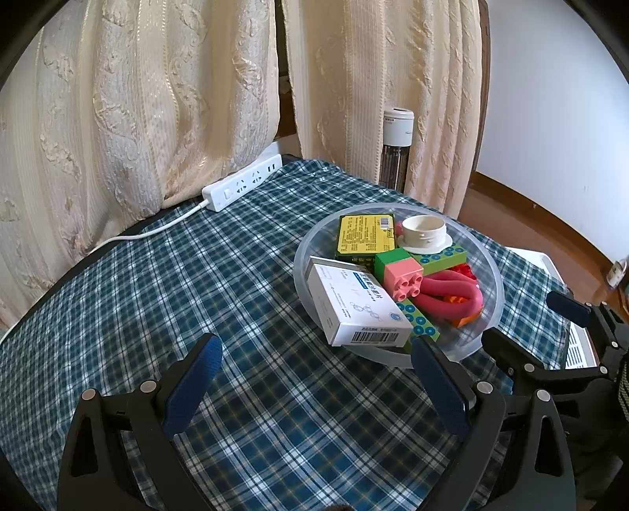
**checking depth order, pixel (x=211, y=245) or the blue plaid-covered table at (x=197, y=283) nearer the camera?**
blue plaid-covered table at (x=197, y=283)

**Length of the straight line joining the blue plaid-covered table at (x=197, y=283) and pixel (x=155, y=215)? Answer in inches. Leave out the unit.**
9.4

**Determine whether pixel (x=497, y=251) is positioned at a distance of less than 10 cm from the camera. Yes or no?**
no

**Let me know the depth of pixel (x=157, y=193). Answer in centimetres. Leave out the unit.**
35.0

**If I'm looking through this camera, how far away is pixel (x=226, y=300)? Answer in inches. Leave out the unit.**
9.8

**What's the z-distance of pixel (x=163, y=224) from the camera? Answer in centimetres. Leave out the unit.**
37.9

